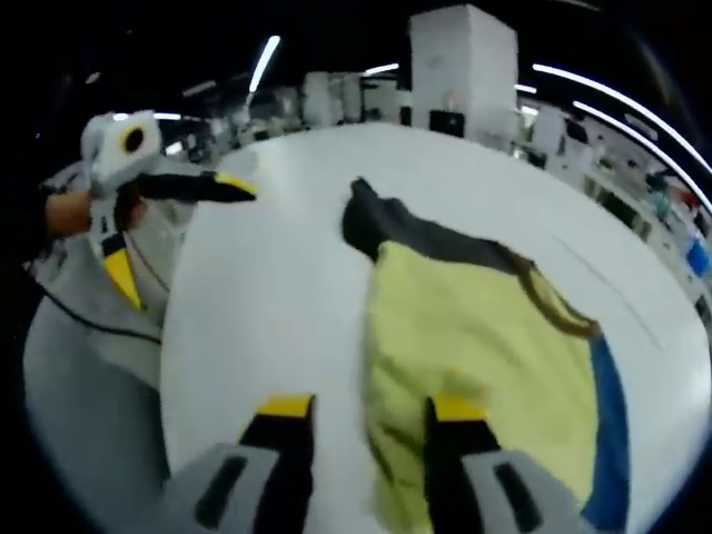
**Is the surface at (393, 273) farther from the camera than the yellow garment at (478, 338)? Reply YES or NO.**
YES

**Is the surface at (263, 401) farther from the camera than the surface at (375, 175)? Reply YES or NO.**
NO

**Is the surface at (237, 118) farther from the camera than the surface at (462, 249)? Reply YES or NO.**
YES

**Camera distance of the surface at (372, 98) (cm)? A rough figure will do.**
Roughly 389 cm from the viewpoint.

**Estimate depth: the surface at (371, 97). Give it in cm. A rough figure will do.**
Around 388 cm.

